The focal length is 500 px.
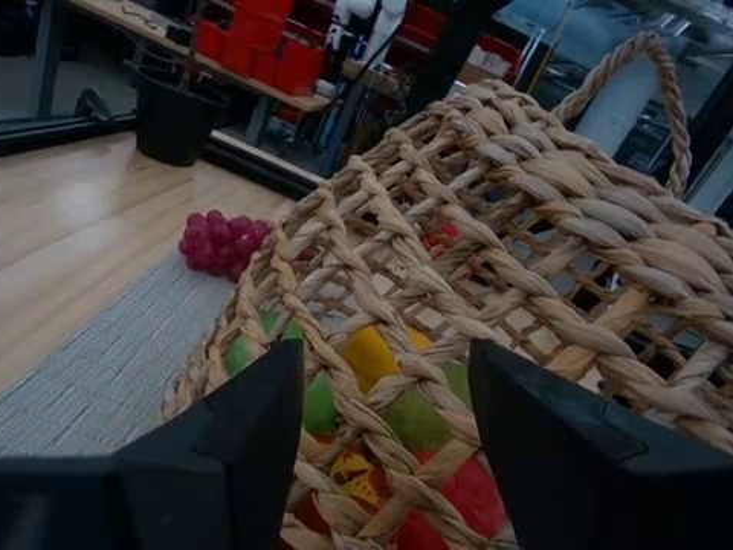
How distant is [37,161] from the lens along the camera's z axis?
20.06 inches

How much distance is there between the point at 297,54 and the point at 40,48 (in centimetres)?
151.0

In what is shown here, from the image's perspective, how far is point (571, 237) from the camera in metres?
0.133

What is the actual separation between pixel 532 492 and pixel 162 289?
0.384m

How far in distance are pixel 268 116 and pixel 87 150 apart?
2.149 m

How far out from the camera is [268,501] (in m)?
0.077

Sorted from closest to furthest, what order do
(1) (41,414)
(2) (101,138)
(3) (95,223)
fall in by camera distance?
1. (1) (41,414)
2. (3) (95,223)
3. (2) (101,138)

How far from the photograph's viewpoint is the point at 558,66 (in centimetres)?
391.5

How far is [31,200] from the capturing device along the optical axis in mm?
436

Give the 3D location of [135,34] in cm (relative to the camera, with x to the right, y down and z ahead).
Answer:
(-113.4, -117.7, 236.5)

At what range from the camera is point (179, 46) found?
7.572 feet

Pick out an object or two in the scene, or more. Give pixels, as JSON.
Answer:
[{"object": "basket wall", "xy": [573, 306]}]

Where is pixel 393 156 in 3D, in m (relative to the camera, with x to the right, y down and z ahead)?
(0.010, -0.046, 0.195)

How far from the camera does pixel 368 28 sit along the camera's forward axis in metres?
2.415

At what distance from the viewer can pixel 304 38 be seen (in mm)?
2387

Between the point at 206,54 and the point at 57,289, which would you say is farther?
the point at 206,54

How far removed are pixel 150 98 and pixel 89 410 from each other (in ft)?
1.626

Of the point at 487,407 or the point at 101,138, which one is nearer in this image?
the point at 487,407
